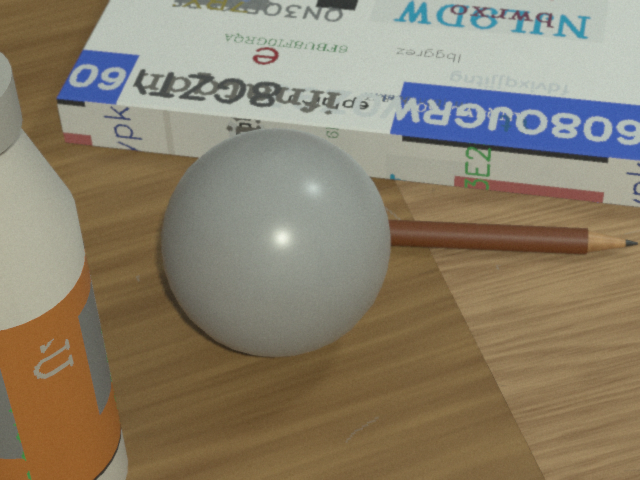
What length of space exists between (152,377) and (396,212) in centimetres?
10.2

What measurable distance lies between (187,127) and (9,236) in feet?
0.580

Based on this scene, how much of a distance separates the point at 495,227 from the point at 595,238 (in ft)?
0.103

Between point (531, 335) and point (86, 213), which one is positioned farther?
point (86, 213)

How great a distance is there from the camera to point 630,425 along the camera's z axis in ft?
1.368

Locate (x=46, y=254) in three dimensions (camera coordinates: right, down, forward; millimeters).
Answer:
(-63, 3, 336)

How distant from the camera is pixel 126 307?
45.8cm

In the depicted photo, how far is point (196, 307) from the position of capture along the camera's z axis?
1.349ft

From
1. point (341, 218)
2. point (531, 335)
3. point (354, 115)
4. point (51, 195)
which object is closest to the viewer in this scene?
point (51, 195)

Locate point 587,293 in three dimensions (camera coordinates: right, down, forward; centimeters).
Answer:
(8.3, 1.7, 45.5)

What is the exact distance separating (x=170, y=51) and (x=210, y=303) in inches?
5.62

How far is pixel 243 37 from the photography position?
0.523 meters

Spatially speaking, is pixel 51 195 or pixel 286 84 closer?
pixel 51 195

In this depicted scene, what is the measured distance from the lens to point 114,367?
0.441 meters

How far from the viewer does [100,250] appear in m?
0.478

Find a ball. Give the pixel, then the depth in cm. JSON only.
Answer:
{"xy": [275, 242], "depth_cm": 39.5}

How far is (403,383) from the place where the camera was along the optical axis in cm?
43.2

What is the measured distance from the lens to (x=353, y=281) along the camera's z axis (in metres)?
0.406
